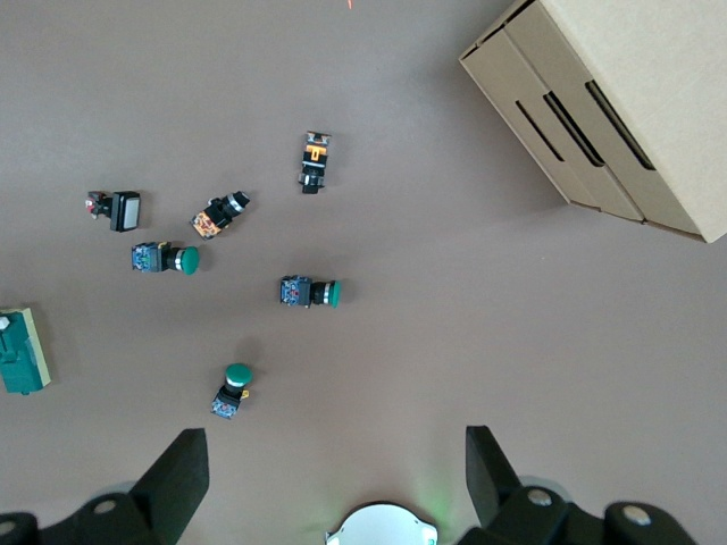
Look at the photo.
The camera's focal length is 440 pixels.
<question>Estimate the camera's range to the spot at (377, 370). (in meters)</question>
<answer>0.657</answer>
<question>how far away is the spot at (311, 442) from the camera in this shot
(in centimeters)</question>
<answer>69.0</answer>
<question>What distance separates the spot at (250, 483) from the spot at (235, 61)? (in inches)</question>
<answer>24.7</answer>
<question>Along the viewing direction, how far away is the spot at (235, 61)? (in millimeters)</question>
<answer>534</answer>
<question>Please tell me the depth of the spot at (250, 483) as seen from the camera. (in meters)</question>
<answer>0.711</answer>
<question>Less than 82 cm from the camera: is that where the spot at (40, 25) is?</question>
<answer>Yes.</answer>
